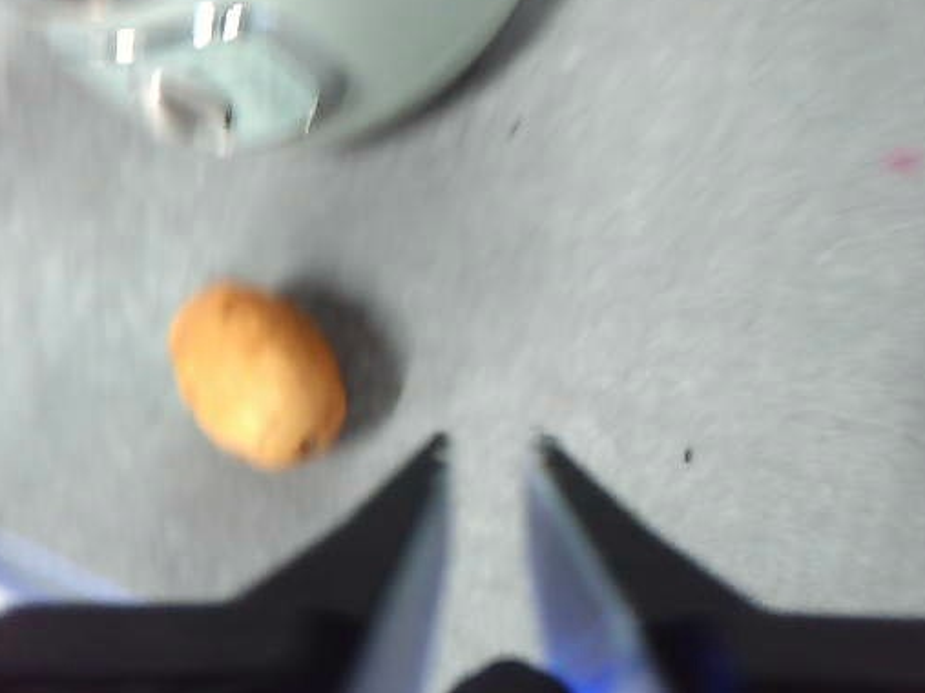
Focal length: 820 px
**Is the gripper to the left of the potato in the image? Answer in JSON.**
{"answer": false}

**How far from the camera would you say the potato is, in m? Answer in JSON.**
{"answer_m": 0.327}

